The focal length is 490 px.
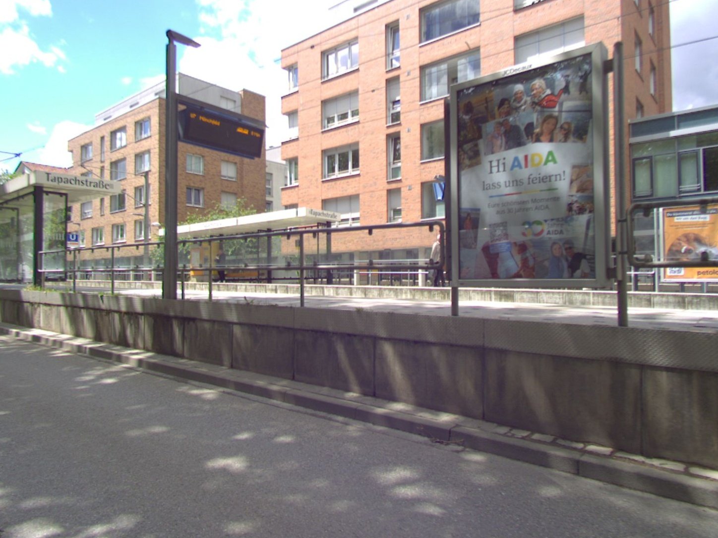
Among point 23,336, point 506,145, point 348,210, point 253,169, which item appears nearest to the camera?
point 506,145

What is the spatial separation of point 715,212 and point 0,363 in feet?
31.5

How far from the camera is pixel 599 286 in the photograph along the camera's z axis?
3831 mm

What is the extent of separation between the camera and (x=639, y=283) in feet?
12.7

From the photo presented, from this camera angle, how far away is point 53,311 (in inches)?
415

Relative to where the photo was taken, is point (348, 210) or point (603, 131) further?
point (348, 210)

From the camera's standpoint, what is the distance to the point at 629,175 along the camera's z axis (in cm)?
379

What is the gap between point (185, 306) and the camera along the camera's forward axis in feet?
23.9

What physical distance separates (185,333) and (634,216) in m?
5.93

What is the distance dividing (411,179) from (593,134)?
66.9 feet

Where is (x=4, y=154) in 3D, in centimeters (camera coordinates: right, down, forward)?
(-1694, -533, 2301)

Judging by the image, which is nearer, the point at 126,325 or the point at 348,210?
the point at 126,325

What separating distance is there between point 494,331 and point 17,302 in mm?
12292

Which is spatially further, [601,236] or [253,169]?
[253,169]

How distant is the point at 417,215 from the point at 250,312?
60.1ft

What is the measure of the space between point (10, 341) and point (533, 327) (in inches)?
433

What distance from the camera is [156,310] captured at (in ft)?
25.6

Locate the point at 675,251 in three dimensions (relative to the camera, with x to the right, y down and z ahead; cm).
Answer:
(221, -12, 355)

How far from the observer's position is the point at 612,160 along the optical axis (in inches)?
149

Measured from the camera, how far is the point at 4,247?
13117 mm

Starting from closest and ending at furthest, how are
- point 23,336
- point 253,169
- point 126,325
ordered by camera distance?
point 126,325 < point 23,336 < point 253,169

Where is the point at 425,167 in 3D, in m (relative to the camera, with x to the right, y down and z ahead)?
(3.16, -4.70, 23.63)

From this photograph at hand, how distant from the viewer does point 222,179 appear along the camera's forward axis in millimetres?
44160
